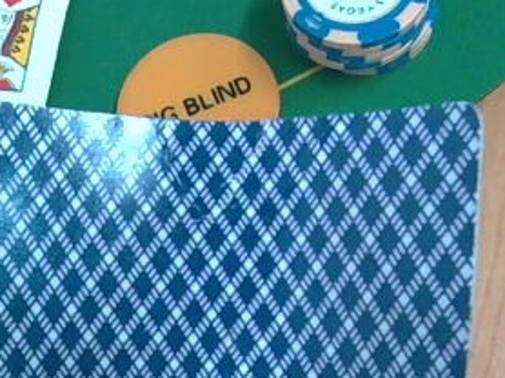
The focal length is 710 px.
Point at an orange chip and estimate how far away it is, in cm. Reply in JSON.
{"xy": [204, 75], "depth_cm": 21.3}
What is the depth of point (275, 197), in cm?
7.6
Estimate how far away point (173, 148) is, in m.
0.077
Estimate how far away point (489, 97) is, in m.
0.203
